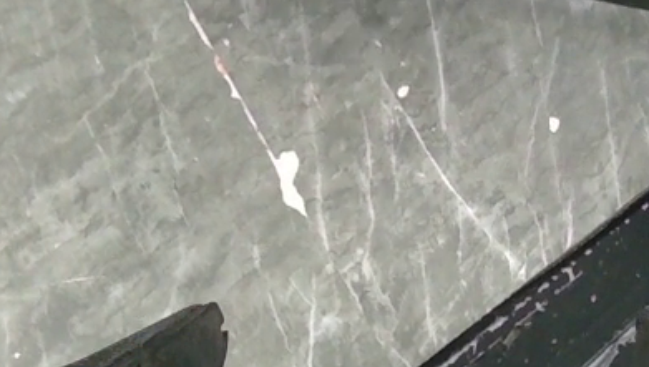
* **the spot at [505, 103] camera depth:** 424 millimetres
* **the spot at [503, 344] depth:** 404 millimetres
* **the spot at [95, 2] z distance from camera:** 346 millimetres
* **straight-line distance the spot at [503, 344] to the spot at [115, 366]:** 329 millimetres
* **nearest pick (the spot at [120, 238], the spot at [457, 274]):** the spot at [120, 238]
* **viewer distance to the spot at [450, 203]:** 402 millimetres
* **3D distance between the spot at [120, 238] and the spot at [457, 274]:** 177 millimetres
